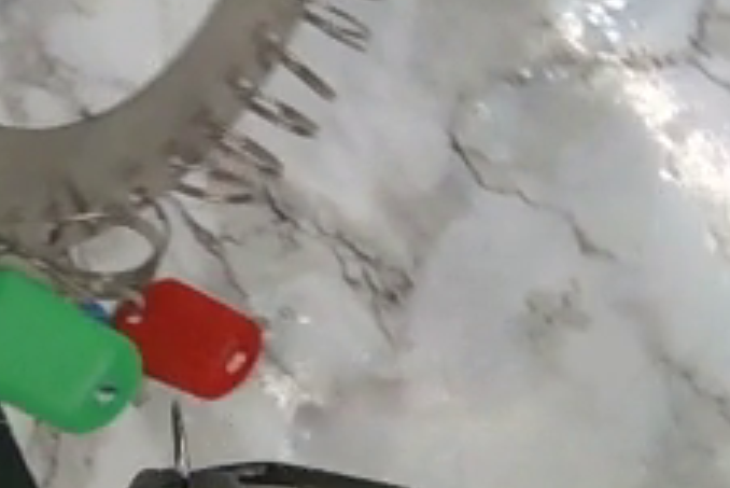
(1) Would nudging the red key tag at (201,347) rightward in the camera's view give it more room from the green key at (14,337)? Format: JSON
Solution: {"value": "yes"}
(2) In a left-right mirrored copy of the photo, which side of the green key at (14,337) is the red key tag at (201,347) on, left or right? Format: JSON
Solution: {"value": "left"}
